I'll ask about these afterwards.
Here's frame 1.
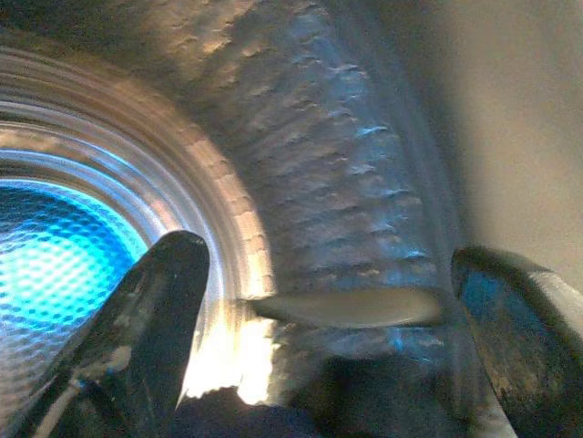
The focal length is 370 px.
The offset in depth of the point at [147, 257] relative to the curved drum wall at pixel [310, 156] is -13.9 inches.
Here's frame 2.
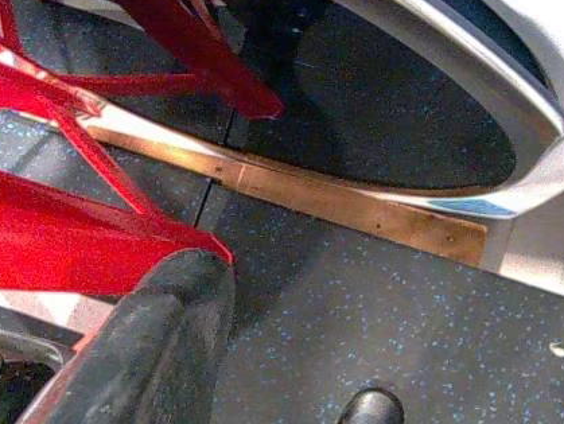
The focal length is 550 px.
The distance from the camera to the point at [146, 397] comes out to 2.4 inches.
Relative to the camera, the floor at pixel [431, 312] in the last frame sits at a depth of 24.4 inches.
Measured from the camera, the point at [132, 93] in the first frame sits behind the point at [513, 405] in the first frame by 14.9 inches.
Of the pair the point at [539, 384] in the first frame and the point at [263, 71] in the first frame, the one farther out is the point at [263, 71] in the first frame.
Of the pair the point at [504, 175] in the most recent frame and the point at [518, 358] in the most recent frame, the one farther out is the point at [518, 358] in the most recent frame.
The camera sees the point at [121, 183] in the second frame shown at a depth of 24.7 inches.
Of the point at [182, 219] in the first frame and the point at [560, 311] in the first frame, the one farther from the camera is the point at [182, 219] in the first frame.
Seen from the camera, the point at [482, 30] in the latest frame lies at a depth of 7.6 inches.
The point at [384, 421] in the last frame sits 23.2 inches from the camera.
